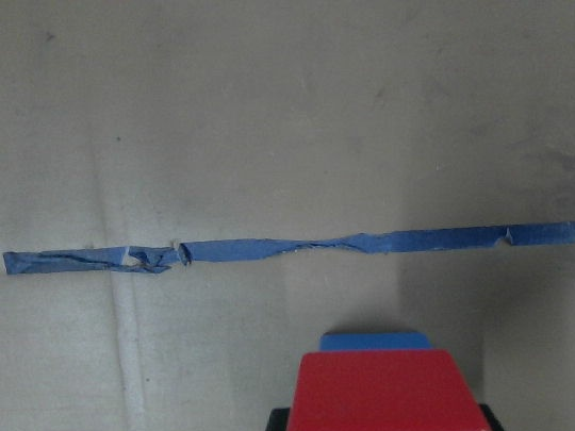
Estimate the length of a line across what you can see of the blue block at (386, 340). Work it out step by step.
Real size ~ 4.9 cm
Opposite edges: (319, 342), (428, 340)
Size in pixels = sqrt((428 - 319)**2 + (342 - 340)**2) = 109 px
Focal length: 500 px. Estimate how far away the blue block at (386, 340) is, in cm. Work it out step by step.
Depth = focal length * real size / size in pixels = 500 * 4.9 / 109 = 22.5 cm
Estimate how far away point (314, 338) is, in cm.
23.4
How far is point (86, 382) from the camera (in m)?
0.238
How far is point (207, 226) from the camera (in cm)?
22.6
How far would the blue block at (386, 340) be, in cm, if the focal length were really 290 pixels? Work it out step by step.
Depth = focal length * real size / size in pixels = 290 * 4.9 / 109 = 13.0 cm
